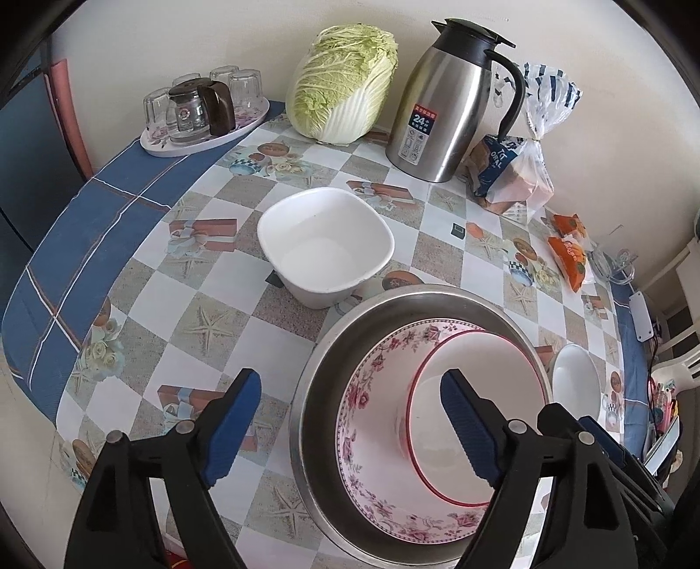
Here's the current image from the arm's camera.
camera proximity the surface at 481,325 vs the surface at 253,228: the surface at 481,325
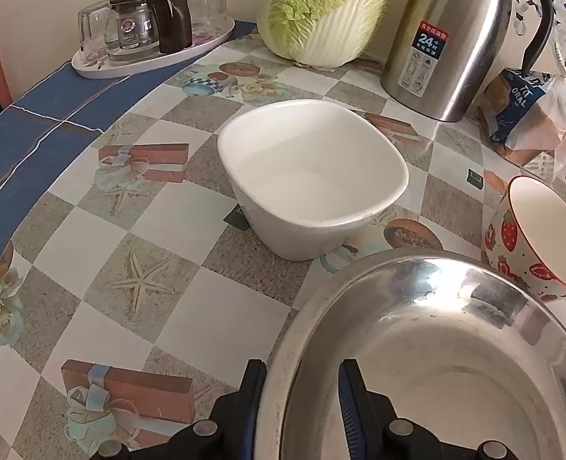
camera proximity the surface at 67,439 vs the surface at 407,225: the surface at 67,439
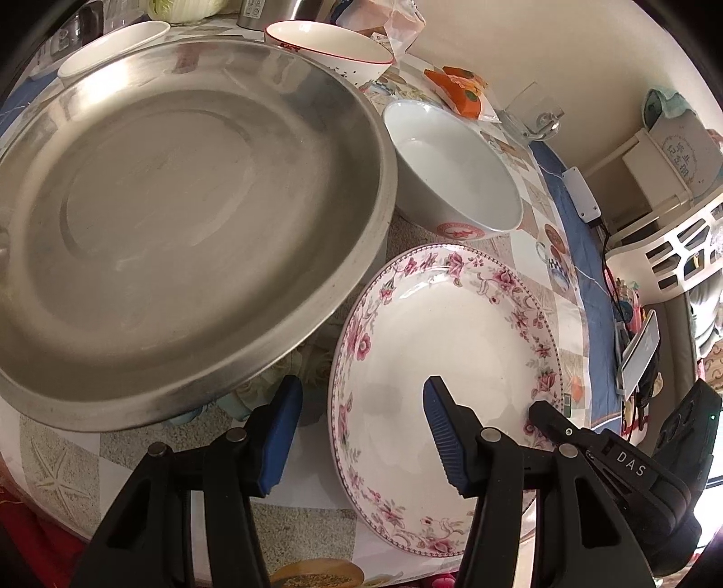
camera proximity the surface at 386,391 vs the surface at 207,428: the surface at 207,428
